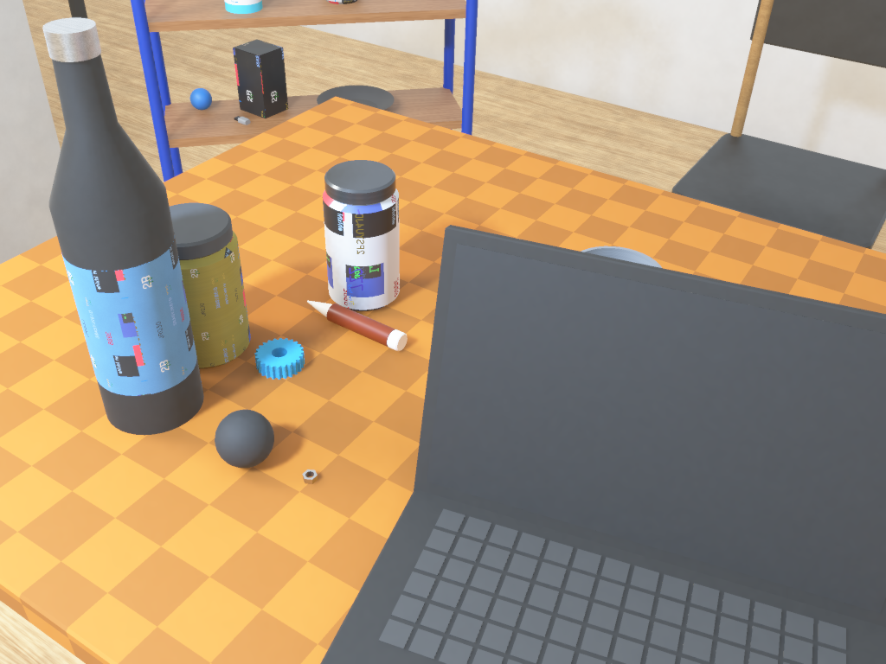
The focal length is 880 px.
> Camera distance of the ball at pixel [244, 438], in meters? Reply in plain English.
Seen from the camera, the ball at pixel [244, 438] lies at a depth of 0.628 m.
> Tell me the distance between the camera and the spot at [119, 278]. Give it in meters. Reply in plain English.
The depth at the spot at [119, 278] is 0.596 m.
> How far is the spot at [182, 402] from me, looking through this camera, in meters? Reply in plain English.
Along the camera's viewing axis, the spot at [182, 402] is 0.680 m out.
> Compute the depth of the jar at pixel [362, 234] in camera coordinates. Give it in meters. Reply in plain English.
The camera is separated from the jar at pixel [362, 234] by 0.762 m.
